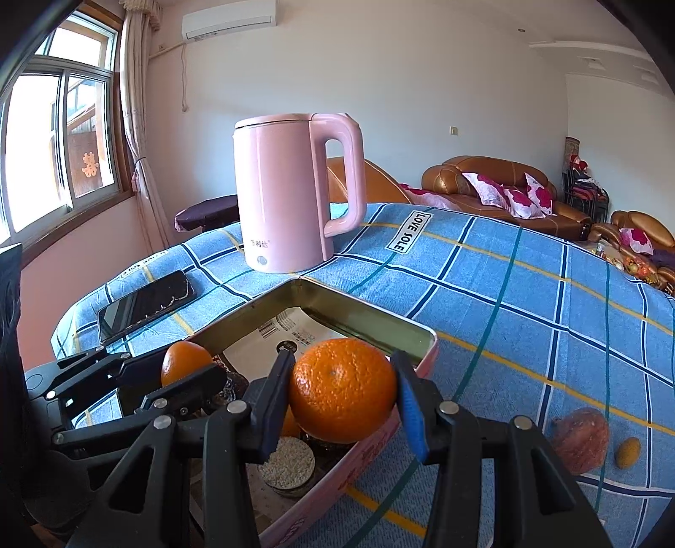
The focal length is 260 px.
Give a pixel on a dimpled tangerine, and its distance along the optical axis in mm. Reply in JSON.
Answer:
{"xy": [343, 390], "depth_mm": 92}

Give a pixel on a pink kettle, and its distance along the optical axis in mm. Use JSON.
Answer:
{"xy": [291, 194], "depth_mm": 309}

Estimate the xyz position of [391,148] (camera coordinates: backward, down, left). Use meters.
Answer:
(-2.119, -1.319, -0.472)

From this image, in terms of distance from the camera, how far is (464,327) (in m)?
0.233

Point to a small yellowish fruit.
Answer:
(627,451)

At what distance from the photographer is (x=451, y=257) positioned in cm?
31.8

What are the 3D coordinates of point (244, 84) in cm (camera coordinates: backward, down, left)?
(-152.7, -171.1, 79.3)

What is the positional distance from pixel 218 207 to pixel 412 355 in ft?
5.933

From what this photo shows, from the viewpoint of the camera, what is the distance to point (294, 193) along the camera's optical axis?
1.016ft

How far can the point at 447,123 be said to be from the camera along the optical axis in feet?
6.793

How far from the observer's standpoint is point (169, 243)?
67.76 inches

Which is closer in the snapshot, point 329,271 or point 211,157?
point 329,271

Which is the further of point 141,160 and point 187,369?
point 141,160

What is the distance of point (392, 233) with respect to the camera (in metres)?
0.380

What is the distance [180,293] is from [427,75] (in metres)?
2.782

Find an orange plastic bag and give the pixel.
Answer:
(582,439)

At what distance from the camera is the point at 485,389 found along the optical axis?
172mm

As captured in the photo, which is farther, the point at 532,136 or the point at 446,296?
the point at 532,136

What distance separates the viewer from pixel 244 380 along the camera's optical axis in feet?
0.585

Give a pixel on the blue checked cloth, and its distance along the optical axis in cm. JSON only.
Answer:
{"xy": [527, 295], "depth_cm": 24.6}

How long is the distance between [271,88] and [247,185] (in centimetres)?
206.6

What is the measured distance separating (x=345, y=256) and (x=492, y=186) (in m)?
2.099
